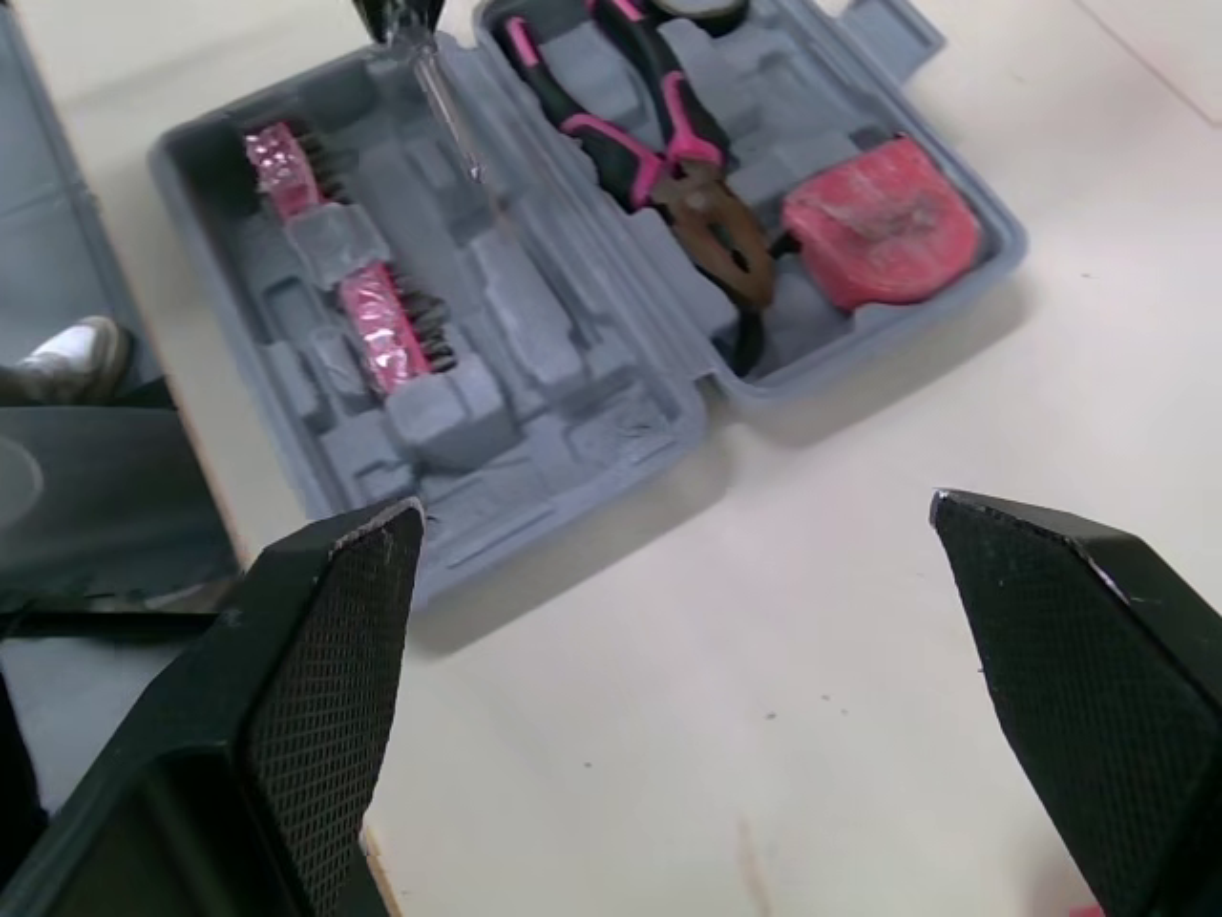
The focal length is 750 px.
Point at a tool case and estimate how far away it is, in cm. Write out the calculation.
Pixel: (587, 329)
Edge pixels: (248, 387), (902, 96)
Size in the image = √((902 - 248)² + (387 - 96)²) = 716 px
Real size ≈ 25.0 cm
Depth = focal length × real size / size in the image = 750 × 25.0 / 716 = 26.2 cm
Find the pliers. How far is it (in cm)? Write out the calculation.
Pixel: (680, 180)
Edge pixels: (600, 186), (709, 115)
Size in the image = √((709 - 600)² + (186 - 115)²) = 130 px
Real size ≈ 4.9 cm
Depth = focal length × real size / size in the image = 750 × 4.9 / 130 = 28.3 cm
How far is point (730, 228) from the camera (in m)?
0.256
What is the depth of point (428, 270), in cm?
25.9
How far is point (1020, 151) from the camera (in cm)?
28.2
